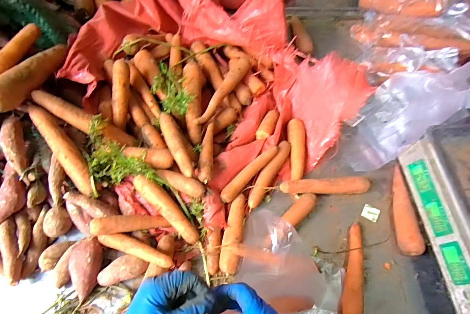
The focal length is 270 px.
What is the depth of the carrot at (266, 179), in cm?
59.0
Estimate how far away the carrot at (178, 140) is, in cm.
56.2
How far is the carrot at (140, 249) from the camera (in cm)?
50.4
